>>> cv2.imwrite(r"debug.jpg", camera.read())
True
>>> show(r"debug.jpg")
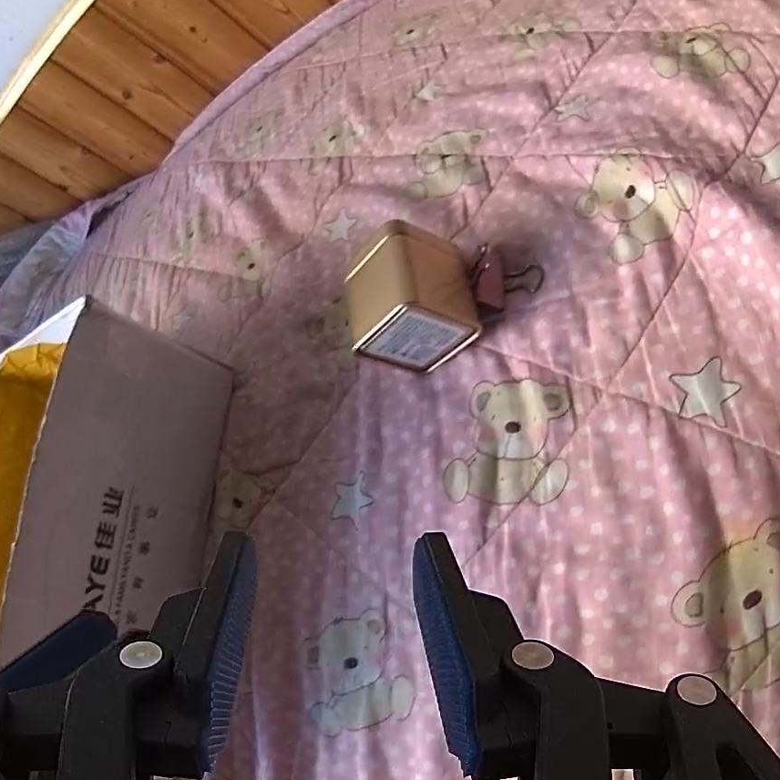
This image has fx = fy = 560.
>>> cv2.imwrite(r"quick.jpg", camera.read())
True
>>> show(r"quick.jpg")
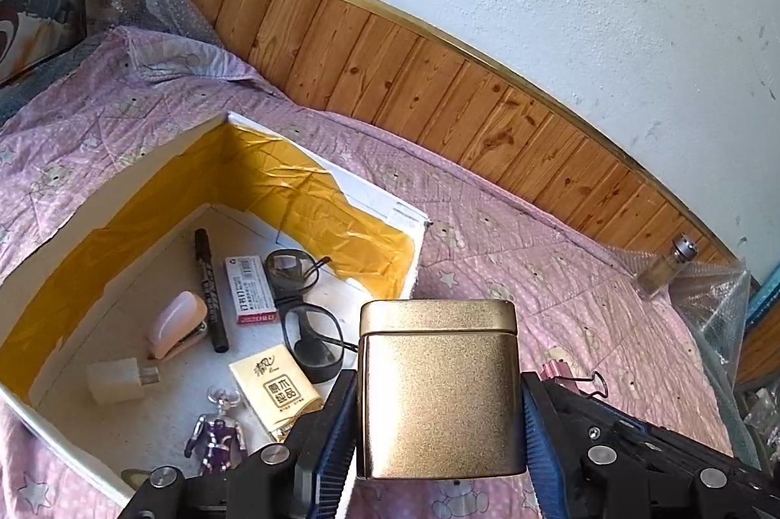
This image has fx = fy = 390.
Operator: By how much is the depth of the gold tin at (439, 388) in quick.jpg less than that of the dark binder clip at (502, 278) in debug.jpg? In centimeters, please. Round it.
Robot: 16 cm
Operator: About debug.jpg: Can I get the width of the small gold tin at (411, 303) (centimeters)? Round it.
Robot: 6 cm
